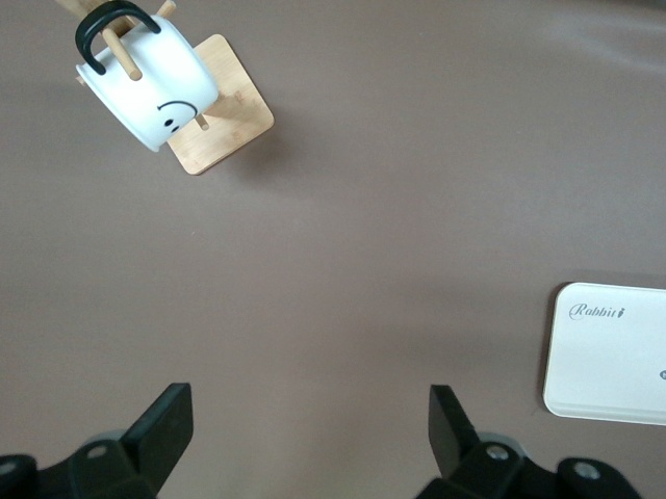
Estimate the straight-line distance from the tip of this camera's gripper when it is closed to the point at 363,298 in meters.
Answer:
0.49

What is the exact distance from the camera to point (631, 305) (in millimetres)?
644

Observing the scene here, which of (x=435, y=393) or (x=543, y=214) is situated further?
(x=543, y=214)

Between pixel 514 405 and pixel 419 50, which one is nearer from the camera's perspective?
pixel 419 50

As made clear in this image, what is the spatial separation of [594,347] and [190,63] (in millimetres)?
699

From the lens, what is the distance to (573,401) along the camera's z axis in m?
0.65

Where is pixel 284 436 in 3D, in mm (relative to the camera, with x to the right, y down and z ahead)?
(-86, 304, 669)

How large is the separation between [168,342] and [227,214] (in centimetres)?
23.3

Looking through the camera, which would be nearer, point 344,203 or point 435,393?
point 435,393

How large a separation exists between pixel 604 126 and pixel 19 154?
928 millimetres

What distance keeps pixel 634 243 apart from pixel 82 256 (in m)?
0.89

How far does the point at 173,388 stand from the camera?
5.70 inches

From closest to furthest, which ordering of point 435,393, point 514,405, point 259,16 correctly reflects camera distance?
point 435,393
point 259,16
point 514,405

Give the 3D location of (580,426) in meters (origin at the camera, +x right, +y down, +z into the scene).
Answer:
(0.404, 0.287, 0.663)

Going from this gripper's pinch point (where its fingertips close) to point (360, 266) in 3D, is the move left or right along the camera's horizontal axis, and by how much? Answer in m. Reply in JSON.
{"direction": "right", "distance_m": 0.049}

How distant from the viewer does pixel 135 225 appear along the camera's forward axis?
64.5cm

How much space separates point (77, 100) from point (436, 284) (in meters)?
0.64

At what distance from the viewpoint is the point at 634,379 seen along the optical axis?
652 millimetres

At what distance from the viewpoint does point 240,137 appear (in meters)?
0.63

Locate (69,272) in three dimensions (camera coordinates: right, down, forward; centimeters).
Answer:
(-43.5, 3.1, 65.2)

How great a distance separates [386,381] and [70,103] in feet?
2.21

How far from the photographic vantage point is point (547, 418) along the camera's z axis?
2.173ft

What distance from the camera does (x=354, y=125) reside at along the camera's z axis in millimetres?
631

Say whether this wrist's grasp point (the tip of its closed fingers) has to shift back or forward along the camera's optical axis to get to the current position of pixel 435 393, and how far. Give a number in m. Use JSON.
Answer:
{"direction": "back", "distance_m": 0.023}

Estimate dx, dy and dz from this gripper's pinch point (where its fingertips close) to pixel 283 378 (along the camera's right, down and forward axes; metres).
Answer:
(-0.076, 0.143, 0.498)

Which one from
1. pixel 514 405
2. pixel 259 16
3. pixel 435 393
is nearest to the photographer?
pixel 435 393

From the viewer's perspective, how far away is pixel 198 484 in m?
0.68
